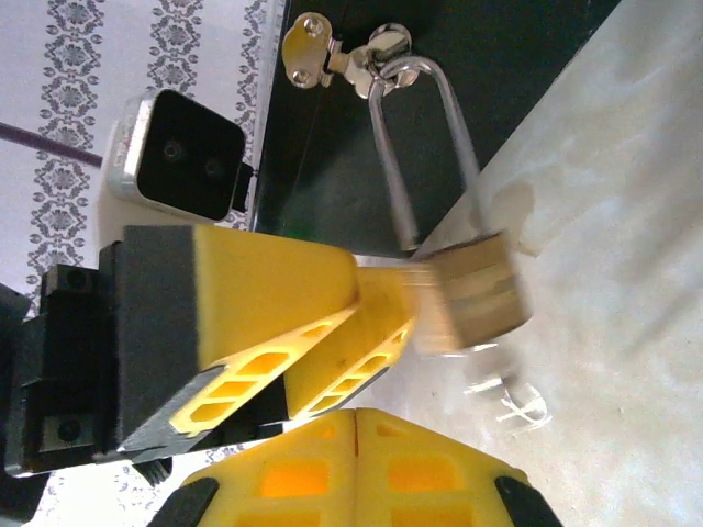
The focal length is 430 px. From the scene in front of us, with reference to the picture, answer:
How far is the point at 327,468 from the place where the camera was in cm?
6.7

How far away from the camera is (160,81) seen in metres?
0.656

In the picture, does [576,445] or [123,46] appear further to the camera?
[123,46]

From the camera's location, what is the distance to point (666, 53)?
0.100 metres

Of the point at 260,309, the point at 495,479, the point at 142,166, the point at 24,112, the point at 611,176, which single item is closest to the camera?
the point at 495,479

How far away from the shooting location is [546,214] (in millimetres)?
135

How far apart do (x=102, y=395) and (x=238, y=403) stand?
0.046 meters

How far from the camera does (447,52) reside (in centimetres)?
12.4

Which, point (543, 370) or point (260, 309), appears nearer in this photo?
point (260, 309)

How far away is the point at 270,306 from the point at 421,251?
14.1cm

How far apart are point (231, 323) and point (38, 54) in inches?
29.30

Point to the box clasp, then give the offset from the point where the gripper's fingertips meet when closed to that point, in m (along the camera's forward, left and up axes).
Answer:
[331, 57], offset (0.025, 0.006, 0.093)

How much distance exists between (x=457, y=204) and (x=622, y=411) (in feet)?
0.354

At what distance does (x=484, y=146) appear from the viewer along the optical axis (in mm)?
160

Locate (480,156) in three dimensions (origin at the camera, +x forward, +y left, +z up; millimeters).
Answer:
(165, -49, 43)

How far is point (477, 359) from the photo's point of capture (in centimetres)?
16.4

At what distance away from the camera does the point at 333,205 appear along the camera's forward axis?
0.183 metres

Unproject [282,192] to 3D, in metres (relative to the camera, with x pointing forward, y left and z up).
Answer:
(0.172, 0.027, 0.030)
